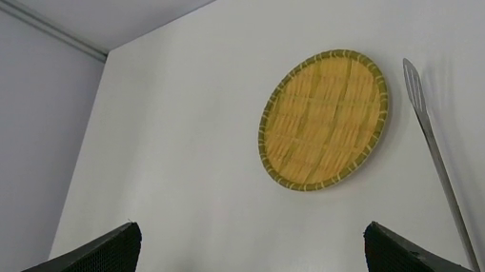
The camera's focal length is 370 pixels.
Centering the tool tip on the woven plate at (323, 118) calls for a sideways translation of 8.3 centimeters to the right.
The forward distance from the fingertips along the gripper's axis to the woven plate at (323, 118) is 26.6 centimeters.
